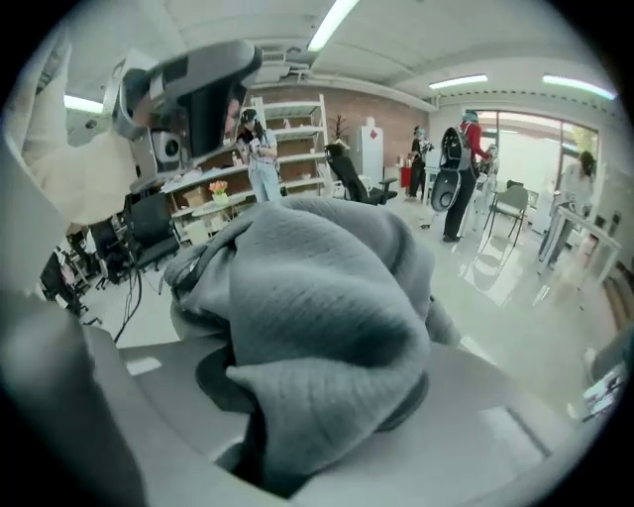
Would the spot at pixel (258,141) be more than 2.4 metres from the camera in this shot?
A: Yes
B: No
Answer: B
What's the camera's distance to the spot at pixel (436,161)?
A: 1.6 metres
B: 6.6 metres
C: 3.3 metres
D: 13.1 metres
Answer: A
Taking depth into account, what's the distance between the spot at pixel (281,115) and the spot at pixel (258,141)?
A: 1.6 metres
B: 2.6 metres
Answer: A
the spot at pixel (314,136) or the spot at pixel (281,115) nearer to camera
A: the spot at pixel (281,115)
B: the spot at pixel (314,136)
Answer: A
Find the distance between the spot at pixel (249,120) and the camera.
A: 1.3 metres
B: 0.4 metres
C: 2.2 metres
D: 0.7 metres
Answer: A
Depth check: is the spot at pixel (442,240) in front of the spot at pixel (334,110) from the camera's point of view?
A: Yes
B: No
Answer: A
